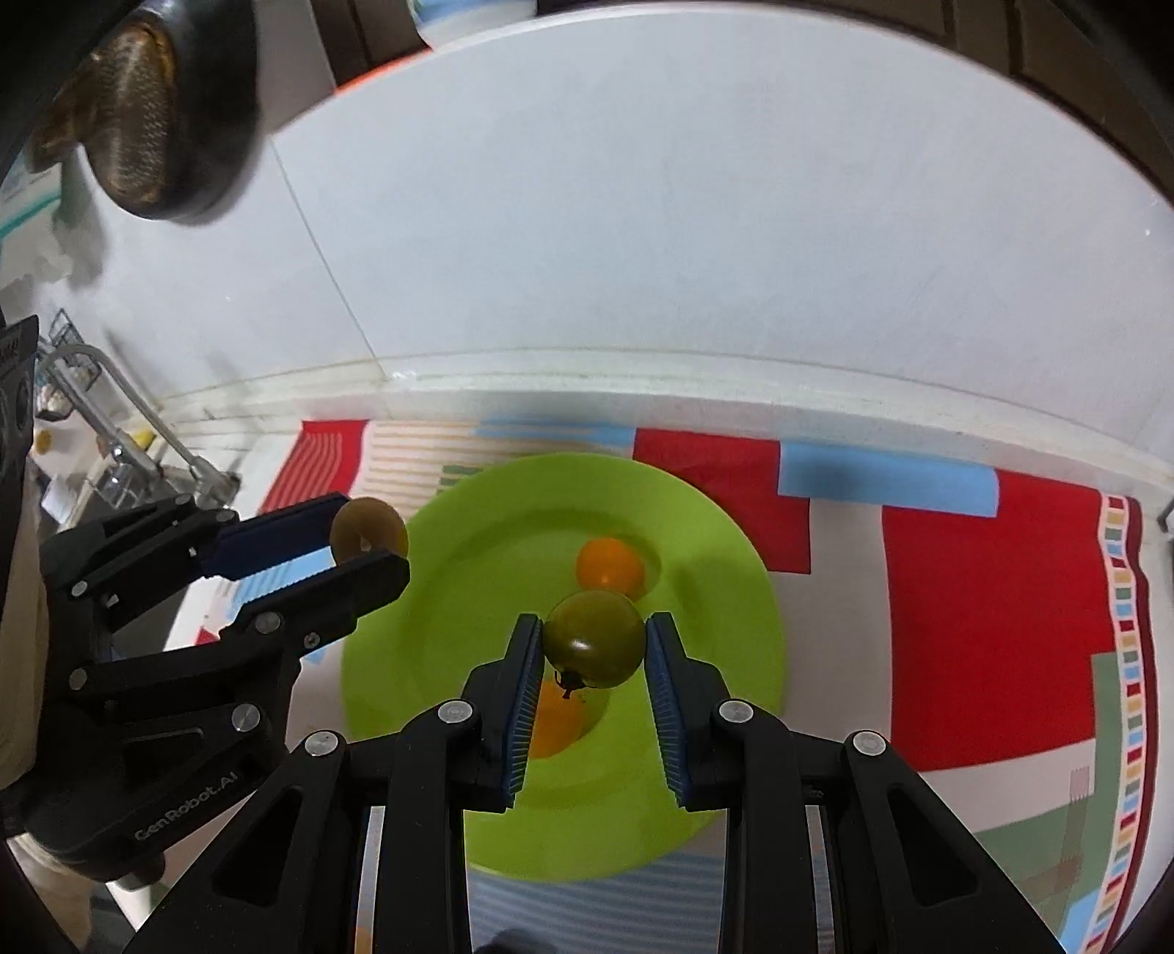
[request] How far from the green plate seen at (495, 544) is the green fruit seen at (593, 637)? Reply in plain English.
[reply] Approximately 151 mm.
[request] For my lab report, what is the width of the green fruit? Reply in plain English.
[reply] About 25 mm.
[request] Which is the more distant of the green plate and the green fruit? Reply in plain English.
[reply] It's the green plate.
